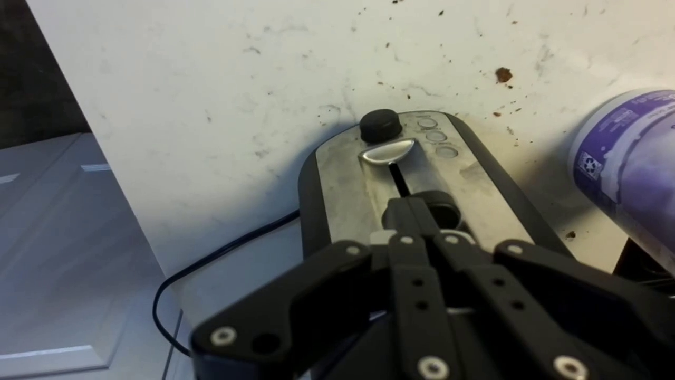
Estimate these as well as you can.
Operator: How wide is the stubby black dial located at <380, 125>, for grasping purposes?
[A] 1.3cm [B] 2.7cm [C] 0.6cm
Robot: B
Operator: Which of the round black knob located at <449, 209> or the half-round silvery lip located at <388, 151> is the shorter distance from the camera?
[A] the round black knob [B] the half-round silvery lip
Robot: A
